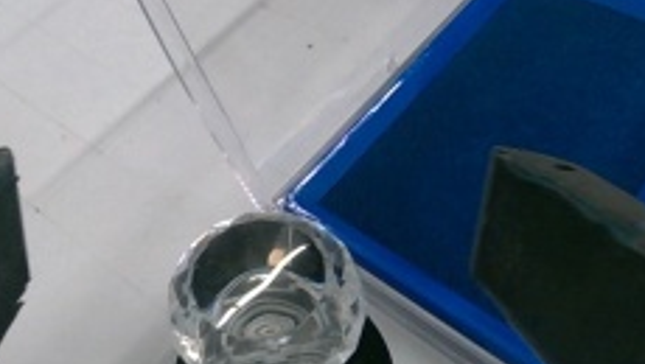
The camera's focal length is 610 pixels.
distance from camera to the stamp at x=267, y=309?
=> approximately 10 cm
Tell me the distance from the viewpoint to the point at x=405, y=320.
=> approximately 17 cm
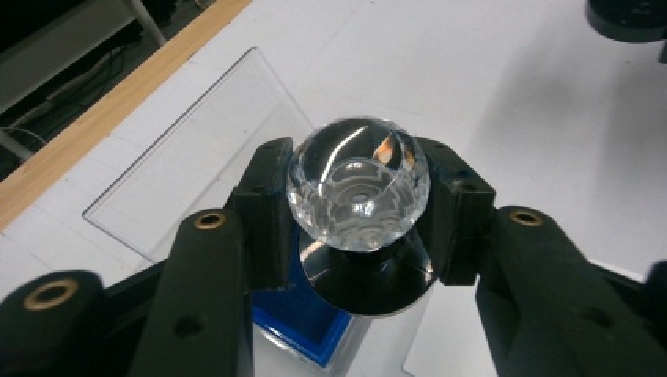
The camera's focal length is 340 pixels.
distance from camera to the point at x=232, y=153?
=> approximately 30 cm
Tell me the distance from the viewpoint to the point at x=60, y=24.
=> approximately 132 cm
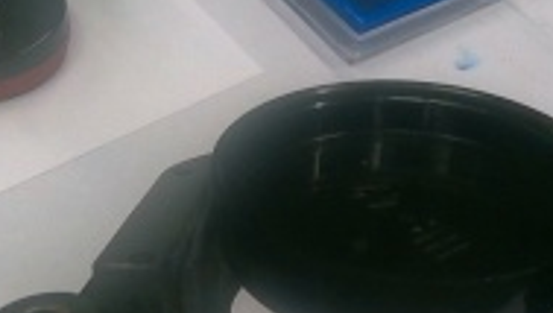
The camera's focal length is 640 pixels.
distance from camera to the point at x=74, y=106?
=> approximately 20 cm
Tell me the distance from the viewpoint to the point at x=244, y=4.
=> approximately 24 cm
